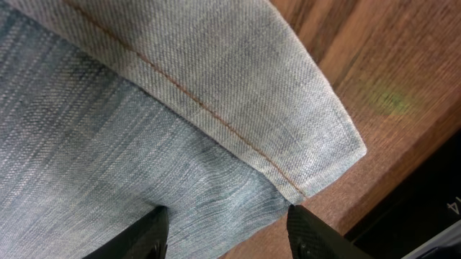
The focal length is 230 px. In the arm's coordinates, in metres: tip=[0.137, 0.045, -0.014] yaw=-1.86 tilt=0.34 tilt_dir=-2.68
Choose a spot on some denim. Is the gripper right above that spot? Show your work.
Denim: pixel (106, 157)
Going straight down, the gripper lands at: (227, 212)
Offset right in the picture ≈ -0.035 m
Offset up in the picture ≈ 0.038 m
Picture right, in the arm's axes = (cos(yaw), sin(yaw)) = (cos(-1.86), sin(-1.86)) = (-0.285, -0.958)
Picture up, in the arm's axes = (-sin(yaw), cos(yaw)) = (0.958, -0.285)
Move = offset right × picture right + offset up × picture up = -0.035 × (-0.285, -0.958) + 0.038 × (0.958, -0.285) = (0.046, 0.023) m
New position = tip + move = (0.137, 0.045) + (0.046, 0.023) = (0.183, 0.068) m
Distance to move = √(0.046² + 0.023²) = 0.051 m
Lined up (within 0.02 m)? 0.051 ≥ 0.02, so no
